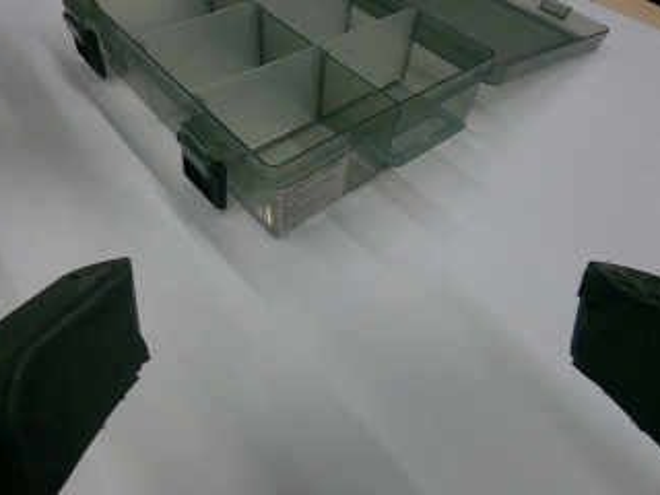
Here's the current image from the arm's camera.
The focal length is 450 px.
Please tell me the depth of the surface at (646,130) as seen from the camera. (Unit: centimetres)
24.8 centimetres
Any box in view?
yes
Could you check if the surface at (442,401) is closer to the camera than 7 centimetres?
no
